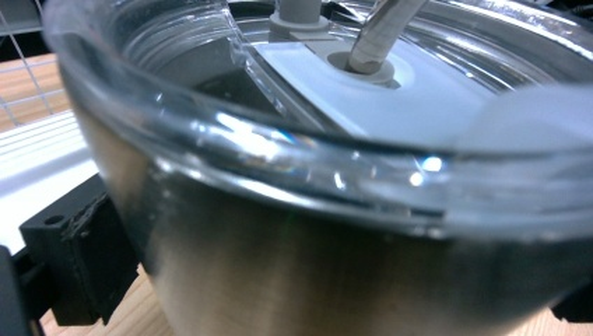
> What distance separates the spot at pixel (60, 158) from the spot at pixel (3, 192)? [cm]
about 4.0 cm
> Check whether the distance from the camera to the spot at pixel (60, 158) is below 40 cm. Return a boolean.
true
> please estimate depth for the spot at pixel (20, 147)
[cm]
about 24.0 cm
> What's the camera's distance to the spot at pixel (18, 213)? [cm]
about 19.5 cm
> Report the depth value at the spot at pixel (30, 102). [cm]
about 29.4 cm
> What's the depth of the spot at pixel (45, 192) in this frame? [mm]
about 209 mm
